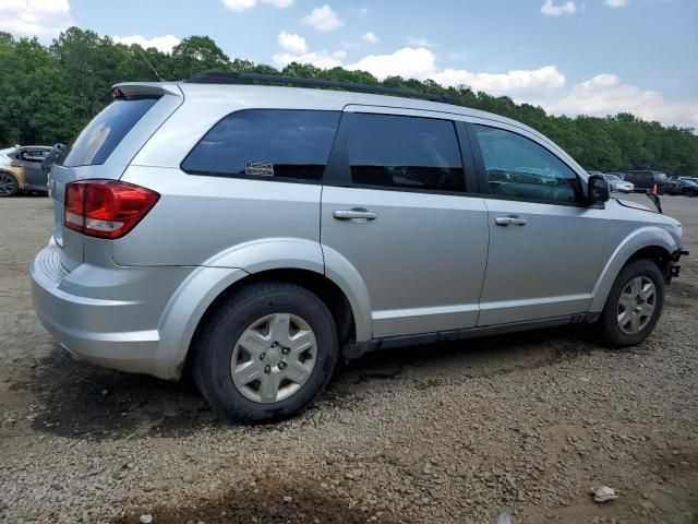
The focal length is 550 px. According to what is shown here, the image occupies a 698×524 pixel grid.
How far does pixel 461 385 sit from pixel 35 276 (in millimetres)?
2653

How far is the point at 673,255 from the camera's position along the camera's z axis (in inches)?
182

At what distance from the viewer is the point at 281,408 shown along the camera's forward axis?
2.99 metres

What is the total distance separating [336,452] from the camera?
2771 mm

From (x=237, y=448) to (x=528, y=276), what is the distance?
224 cm

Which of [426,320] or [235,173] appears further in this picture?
[426,320]

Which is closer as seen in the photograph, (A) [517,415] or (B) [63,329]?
(B) [63,329]

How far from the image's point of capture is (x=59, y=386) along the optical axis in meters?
3.36

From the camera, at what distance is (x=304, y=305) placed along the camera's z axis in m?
2.95

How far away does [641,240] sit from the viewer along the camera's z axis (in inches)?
171

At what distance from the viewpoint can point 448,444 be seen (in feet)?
9.43

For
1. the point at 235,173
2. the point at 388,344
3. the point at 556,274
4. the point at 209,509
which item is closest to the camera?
the point at 209,509

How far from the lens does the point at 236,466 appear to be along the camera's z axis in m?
2.61

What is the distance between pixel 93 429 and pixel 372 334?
1595mm

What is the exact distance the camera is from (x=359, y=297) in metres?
3.13

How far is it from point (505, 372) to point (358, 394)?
115 centimetres

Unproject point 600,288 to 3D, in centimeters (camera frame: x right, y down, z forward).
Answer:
(194, 21, 423)

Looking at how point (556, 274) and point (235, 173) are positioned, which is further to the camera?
point (556, 274)

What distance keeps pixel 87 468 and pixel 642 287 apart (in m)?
4.19

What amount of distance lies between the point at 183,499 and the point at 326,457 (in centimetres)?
70

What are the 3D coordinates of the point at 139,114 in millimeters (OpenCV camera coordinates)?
(-1081, -761, 2828)

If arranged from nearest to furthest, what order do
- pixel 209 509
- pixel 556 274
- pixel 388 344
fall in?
pixel 209 509 → pixel 388 344 → pixel 556 274

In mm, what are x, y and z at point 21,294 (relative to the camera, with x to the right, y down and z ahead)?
(-3145, 309, 5270)
